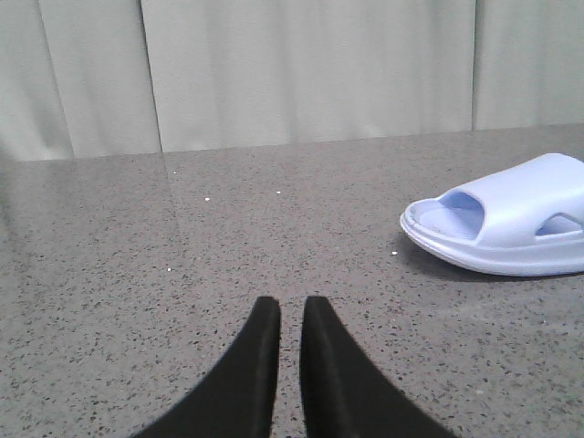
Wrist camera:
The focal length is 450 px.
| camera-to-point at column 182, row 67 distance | 23.0 in |
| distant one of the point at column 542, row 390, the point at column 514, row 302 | the point at column 514, row 302 |
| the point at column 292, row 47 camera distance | 23.6 in |
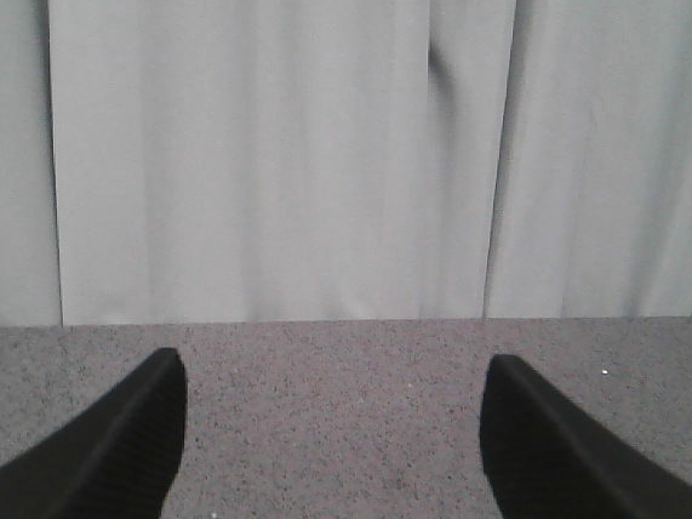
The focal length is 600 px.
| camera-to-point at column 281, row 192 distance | 23.6 in |
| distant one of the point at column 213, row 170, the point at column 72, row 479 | the point at column 213, row 170 |
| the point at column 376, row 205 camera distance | 23.8 in |
